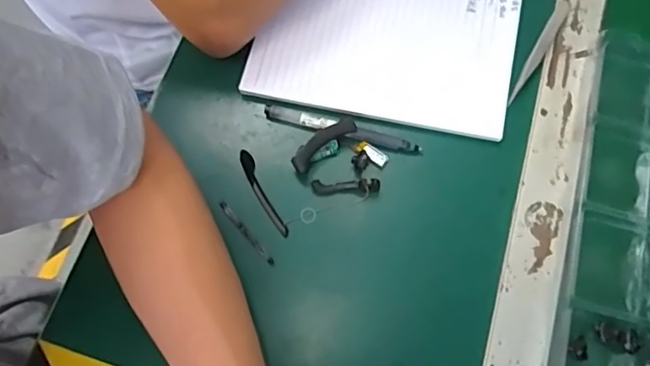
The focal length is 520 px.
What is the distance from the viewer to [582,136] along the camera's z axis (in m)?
0.40

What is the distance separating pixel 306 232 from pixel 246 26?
0.17m

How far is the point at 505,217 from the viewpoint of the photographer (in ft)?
1.26

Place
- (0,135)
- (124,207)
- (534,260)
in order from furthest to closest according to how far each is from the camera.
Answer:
1. (534,260)
2. (124,207)
3. (0,135)

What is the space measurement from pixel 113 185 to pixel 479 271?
0.25m

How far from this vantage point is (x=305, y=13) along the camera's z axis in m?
0.44

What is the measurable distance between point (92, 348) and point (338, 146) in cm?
23.1

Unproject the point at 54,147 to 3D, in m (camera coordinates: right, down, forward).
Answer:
(-0.144, -0.019, 0.276)

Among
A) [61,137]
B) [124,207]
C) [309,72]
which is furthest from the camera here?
[309,72]

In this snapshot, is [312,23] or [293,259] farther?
[312,23]

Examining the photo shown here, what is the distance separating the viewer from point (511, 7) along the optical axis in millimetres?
433

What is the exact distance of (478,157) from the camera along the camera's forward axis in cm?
40.0

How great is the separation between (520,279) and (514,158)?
9.2cm

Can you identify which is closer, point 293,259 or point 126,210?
point 126,210

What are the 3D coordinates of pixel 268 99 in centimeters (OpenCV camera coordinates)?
(-4.6, -6.8, 41.8)

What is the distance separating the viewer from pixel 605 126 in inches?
16.04

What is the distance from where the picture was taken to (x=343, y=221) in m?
0.39

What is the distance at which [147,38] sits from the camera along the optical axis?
604mm

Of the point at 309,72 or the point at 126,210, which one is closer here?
the point at 126,210

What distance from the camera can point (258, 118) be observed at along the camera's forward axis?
416mm

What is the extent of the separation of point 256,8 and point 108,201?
0.18m

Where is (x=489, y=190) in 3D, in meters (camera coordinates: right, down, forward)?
(0.124, 0.005, 0.391)

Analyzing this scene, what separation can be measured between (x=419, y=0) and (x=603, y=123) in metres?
0.18
